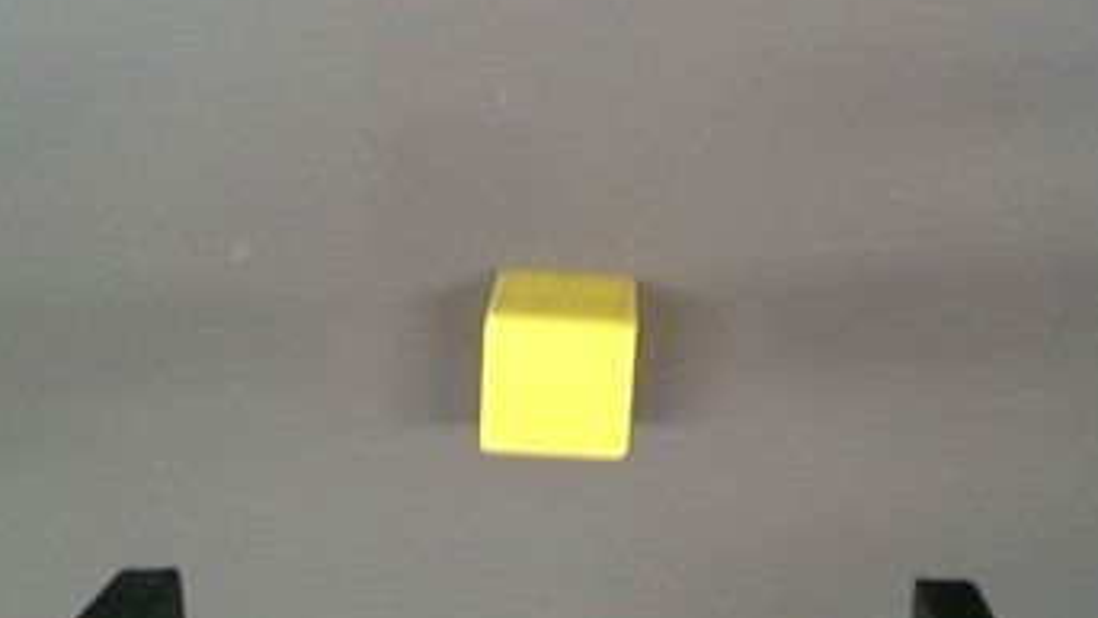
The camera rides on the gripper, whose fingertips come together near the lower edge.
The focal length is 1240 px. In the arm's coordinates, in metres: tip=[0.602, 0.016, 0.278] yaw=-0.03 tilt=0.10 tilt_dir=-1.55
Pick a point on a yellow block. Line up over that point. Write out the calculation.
Yellow block: pixel (558, 328)
Where the gripper would land: (599, 157)
Offset right in the image: about -0.013 m
Offset up in the image: about -0.046 m
Image right, in the arm's axes = (cos(yaw), sin(yaw)) = (cos(-0.03), sin(-0.03)) = (1.000, -0.030)
Image up, in the arm's axes = (-sin(yaw), cos(yaw)) = (0.030, 1.000)
Move = offset right * image right + offset up * image up = -0.013 * (1.000, -0.030) + (-0.046) * (0.030, 1.000) = (-0.014, -0.046) m
New position = tip + move = (0.602, 0.016) + (-0.014, -0.046) = (0.588, -0.030) m
Distance to move = sqrt((-0.014)^2 + (-0.046)^2) = 0.048 m
Lined up before moving (within 0.02 m)? 0.048 >= 0.02, so no
